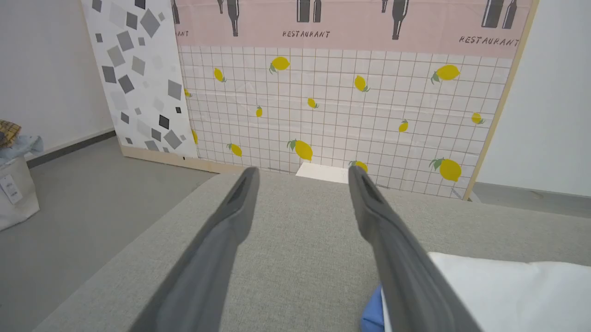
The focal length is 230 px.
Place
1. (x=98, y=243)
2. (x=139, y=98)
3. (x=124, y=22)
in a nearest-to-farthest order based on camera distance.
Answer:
(x=98, y=243) < (x=124, y=22) < (x=139, y=98)

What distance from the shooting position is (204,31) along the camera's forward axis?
92.6cm

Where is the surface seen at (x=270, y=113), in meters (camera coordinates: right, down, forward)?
(-0.101, -0.193, 1.001)

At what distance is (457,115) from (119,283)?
1.009 metres

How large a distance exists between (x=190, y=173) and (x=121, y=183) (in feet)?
1.152

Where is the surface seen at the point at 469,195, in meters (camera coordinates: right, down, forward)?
(0.714, 0.156, 0.899)

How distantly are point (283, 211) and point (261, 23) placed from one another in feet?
2.509

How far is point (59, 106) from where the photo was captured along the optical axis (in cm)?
135.9

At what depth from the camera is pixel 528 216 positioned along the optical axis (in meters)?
0.385

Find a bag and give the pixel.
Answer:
(14,188)

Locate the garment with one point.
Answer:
[503, 291]

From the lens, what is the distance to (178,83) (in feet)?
3.481

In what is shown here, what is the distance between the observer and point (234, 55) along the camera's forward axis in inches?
36.79

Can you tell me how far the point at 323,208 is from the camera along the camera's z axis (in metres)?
0.402

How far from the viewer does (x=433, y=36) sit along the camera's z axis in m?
0.727

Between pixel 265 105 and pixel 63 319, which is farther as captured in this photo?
pixel 265 105

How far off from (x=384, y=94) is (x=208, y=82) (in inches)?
29.51

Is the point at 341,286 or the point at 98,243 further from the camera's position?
the point at 98,243

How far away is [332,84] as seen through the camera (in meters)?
0.877
